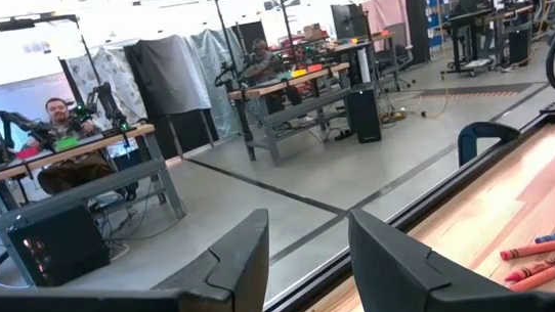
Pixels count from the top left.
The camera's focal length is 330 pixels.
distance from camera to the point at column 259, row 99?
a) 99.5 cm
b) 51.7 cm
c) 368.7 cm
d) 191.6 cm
c
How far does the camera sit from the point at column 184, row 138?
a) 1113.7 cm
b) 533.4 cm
b
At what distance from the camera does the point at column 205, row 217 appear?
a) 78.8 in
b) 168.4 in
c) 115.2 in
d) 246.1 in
c
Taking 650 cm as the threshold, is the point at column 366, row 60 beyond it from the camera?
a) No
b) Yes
a
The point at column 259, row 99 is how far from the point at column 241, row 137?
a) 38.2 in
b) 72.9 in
b
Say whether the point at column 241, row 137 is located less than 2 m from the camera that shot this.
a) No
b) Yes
a
